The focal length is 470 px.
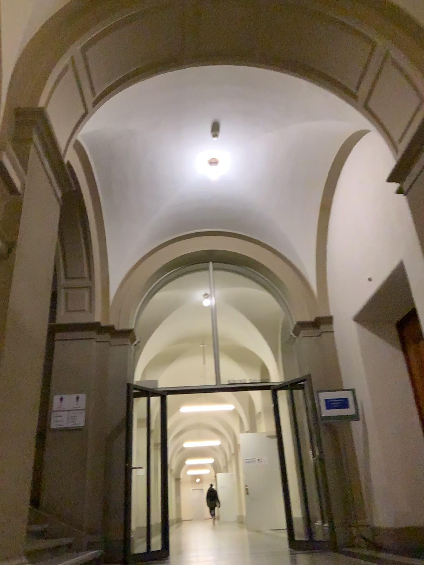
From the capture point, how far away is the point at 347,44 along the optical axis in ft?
13.3

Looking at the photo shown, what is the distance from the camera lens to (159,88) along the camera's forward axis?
4.88 m

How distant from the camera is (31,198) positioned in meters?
3.06

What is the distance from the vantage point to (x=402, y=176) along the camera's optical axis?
3.97 metres

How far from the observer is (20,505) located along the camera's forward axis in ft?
8.43

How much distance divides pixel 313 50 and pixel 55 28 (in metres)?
2.24

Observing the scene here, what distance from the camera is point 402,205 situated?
469 centimetres

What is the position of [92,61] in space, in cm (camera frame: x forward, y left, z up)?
(394, 99, 180)

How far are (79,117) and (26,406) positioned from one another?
2.51 m

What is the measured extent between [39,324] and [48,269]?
1.57ft

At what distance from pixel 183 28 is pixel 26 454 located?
374cm

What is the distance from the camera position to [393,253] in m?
4.86

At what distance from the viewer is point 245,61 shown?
453cm

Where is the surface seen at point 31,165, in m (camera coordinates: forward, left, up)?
(3.12, 1.19, 0.74)

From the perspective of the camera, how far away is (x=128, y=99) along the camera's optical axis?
4816 millimetres

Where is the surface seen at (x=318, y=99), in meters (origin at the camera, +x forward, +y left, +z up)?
(4.93, -1.12, 1.86)
